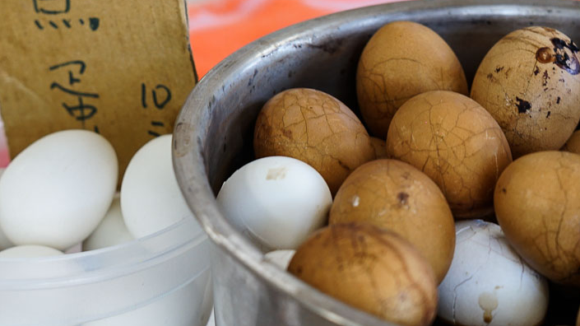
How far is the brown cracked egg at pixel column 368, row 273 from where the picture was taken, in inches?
22.1 inches
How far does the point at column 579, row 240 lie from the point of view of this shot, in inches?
23.6 inches
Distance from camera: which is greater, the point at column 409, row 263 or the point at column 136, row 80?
the point at column 136, row 80
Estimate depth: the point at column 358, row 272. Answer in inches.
22.1 inches
